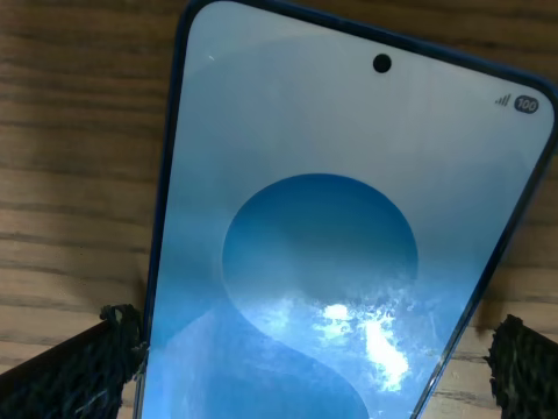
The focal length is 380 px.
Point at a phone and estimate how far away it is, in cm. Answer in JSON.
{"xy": [362, 143], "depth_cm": 8.0}
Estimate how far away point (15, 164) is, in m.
0.086
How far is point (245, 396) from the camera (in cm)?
10.3
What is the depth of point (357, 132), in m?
0.079
